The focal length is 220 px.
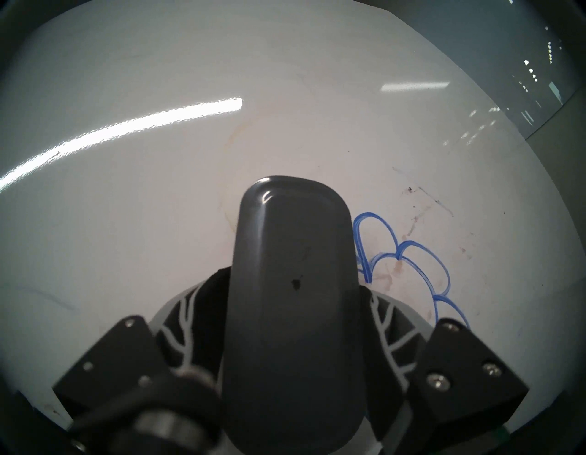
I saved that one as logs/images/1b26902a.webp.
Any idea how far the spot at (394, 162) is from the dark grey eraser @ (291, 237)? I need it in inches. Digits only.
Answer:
5.8
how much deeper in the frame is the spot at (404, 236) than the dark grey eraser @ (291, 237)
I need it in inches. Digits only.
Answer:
2.4
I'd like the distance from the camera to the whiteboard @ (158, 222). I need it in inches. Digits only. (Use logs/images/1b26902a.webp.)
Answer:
4.5
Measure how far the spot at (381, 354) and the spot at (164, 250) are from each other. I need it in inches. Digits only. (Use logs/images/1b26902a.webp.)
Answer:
4.2
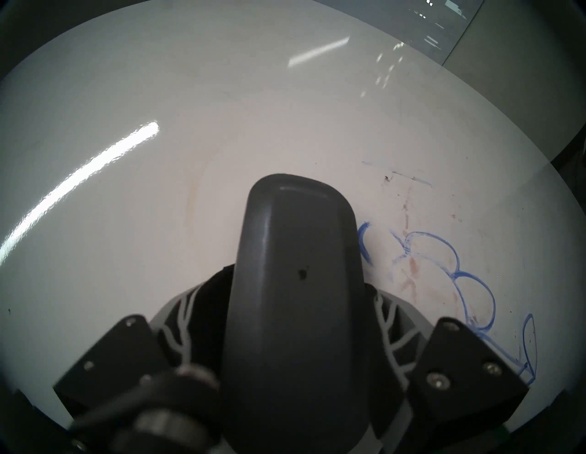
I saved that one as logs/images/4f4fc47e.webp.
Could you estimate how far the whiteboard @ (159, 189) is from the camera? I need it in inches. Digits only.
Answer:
4.8
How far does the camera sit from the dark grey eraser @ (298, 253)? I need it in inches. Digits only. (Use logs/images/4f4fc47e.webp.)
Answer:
3.6
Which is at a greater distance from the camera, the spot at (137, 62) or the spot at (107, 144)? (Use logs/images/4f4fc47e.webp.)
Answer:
spot at (137, 62)
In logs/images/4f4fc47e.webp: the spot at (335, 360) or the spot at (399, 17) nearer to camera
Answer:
spot at (335, 360)
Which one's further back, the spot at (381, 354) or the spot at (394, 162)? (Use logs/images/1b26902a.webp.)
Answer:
spot at (394, 162)
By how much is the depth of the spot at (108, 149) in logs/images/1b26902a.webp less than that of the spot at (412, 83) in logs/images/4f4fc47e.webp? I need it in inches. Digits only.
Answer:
8.1
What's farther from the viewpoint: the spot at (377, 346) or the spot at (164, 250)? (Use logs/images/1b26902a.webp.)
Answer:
spot at (164, 250)
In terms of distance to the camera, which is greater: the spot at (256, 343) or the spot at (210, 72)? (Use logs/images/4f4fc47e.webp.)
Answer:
spot at (210, 72)
